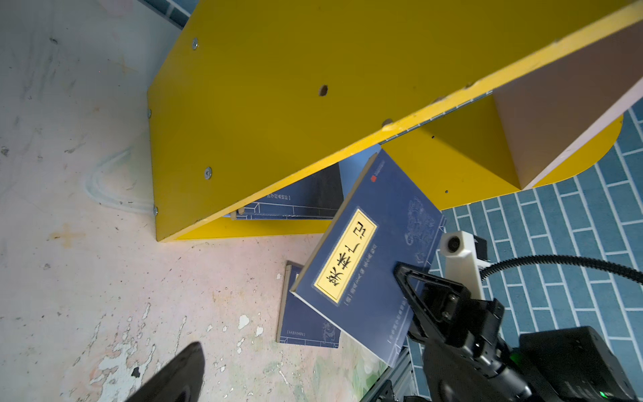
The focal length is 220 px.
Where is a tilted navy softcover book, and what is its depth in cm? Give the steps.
Position in the image: (382, 208)
Edge pixels: (340, 328), (422, 192)
Size in the image = √((422 - 340)² + (328 - 192)²) = 159 px
Physical size ≈ 17.4 cm
Distance from the camera = focal length · physical size / size in the image = 220 · 17.4 / 159 = 24.1 cm
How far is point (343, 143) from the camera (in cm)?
12.3
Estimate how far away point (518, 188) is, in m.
0.449
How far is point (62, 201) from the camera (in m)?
0.231
